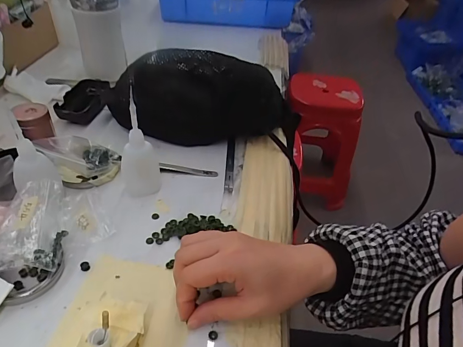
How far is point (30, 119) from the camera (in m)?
0.405
